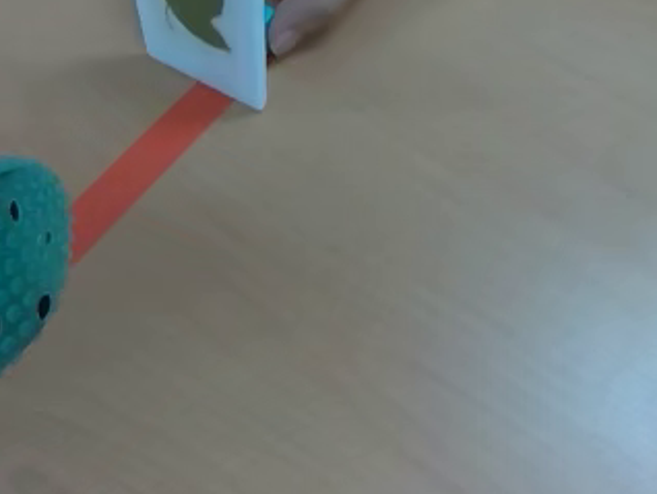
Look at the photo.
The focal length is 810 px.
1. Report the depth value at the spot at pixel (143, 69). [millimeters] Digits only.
376
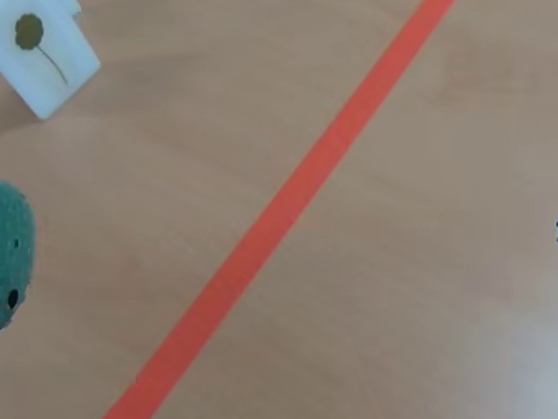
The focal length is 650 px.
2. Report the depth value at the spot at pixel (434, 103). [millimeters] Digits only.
403
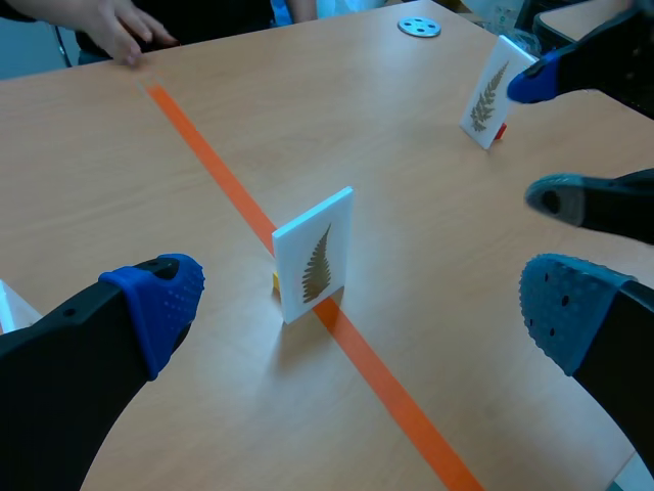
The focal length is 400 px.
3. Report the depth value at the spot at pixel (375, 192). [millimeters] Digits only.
408
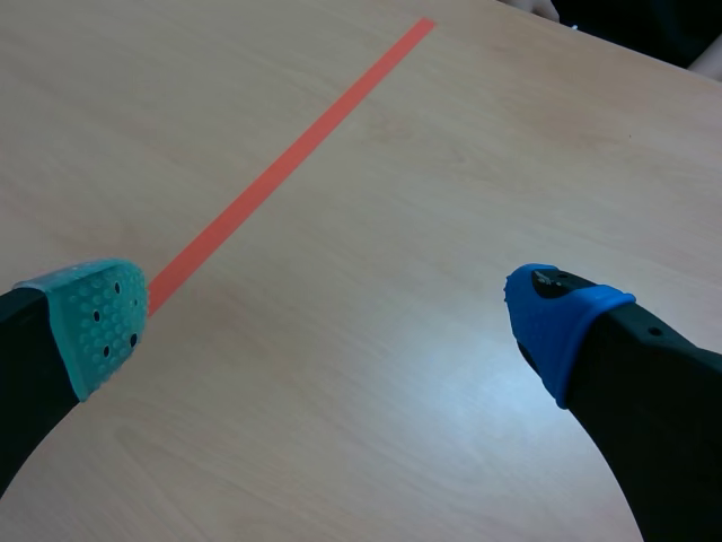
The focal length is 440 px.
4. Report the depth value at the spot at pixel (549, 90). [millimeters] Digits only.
484
